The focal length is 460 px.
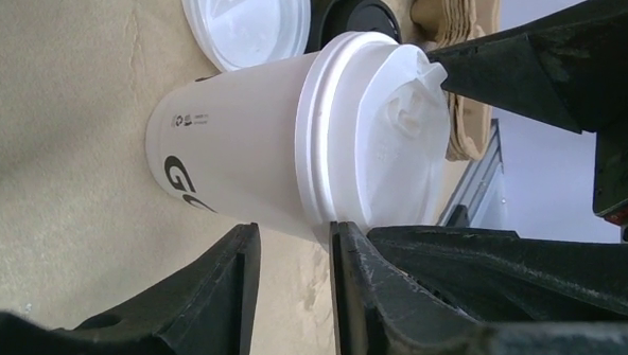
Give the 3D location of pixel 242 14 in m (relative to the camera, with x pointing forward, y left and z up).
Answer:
(0.251, 0.040, 0.092)

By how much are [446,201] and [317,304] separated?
0.902 feet

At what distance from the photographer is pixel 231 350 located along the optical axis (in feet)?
0.37

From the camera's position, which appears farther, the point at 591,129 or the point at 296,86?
the point at 591,129

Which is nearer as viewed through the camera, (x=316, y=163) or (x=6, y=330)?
(x=6, y=330)

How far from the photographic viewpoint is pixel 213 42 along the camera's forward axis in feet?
0.77

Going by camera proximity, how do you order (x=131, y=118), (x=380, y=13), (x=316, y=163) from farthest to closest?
1. (x=380, y=13)
2. (x=131, y=118)
3. (x=316, y=163)

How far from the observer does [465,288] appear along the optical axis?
0.456ft

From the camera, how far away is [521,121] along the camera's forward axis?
2.271 ft

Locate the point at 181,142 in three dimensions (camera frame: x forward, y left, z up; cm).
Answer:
(19.2, 5.6, 1.5)

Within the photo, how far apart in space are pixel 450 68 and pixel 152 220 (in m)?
0.15

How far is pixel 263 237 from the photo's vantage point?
0.950 ft

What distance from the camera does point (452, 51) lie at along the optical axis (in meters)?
0.17

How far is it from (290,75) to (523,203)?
702 millimetres

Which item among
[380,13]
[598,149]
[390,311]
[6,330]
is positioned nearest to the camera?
[6,330]

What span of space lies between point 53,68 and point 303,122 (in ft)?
0.36

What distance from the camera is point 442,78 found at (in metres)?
0.18

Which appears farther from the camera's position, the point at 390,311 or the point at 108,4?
the point at 108,4

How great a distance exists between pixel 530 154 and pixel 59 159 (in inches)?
27.17

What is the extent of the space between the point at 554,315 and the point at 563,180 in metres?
0.67

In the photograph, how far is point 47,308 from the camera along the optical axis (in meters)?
0.18

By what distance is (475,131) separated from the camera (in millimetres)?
442

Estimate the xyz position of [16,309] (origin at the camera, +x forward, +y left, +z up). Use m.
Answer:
(0.176, 0.113, -0.050)
